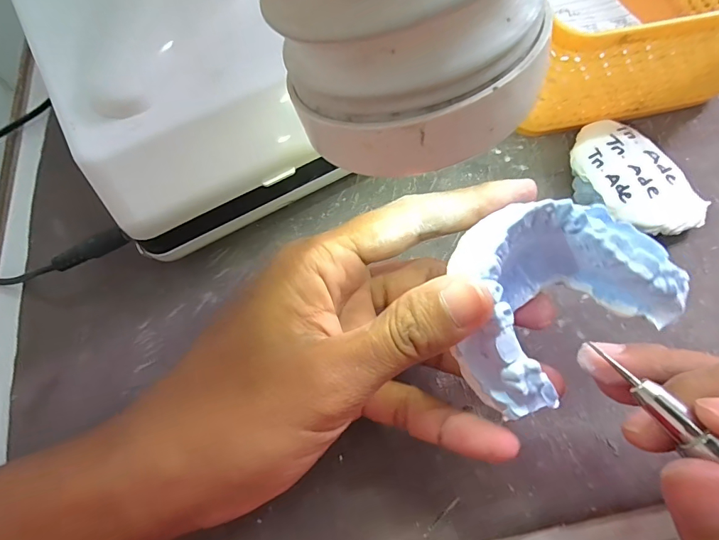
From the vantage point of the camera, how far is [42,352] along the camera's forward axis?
0.189 m

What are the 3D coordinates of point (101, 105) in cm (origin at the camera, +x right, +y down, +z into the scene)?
(-9.5, -6.0, 15.2)

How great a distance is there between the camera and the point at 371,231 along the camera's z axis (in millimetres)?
143

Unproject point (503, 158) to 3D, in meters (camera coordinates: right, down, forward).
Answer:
(0.078, -0.061, 0.224)

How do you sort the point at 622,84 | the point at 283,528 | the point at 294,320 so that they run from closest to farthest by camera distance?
1. the point at 294,320
2. the point at 283,528
3. the point at 622,84

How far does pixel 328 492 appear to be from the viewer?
0.168 m

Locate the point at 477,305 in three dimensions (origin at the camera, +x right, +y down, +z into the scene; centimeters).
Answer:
(3.3, 1.0, 11.7)

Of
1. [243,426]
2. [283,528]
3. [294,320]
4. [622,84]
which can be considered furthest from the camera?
[622,84]

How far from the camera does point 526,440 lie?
174 millimetres

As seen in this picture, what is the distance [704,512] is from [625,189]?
0.141 metres

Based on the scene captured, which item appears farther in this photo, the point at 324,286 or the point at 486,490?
the point at 486,490

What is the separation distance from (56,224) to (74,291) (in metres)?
0.042

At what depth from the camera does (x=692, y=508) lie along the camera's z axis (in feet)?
0.331

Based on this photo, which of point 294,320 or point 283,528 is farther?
point 283,528

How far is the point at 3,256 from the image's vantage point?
209mm

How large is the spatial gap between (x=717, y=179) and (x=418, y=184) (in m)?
0.156

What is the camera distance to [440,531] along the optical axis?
6.40 inches

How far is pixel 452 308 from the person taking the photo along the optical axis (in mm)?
120

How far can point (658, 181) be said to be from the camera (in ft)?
0.644

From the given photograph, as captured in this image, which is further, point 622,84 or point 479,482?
point 622,84

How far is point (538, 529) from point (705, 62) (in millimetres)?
227

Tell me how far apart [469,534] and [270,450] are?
0.101 m

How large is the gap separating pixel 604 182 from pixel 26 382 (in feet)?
0.921
